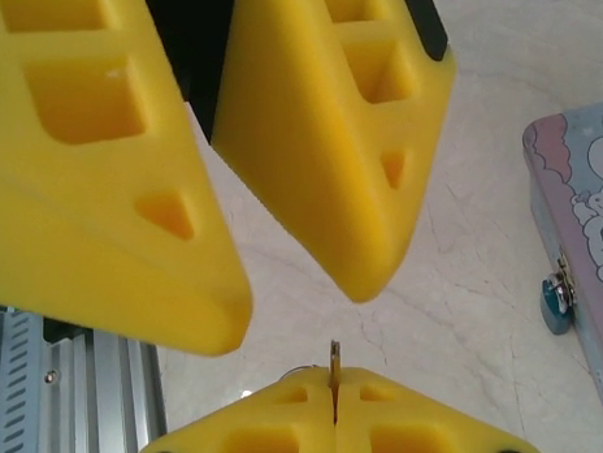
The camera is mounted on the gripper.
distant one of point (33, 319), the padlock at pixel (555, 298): Point (33, 319)
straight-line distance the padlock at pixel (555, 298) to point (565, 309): 0.8 cm
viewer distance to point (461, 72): 42.1 cm
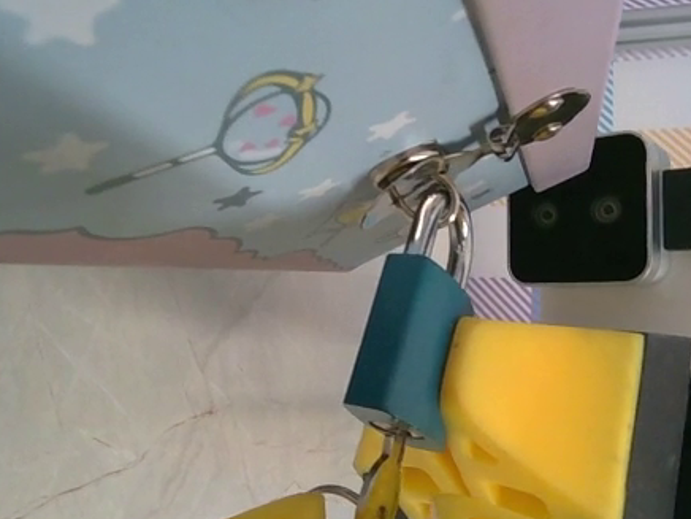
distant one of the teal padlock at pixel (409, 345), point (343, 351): Point (343, 351)
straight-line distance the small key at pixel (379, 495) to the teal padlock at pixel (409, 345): 2.3 cm
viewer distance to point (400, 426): 8.8 cm
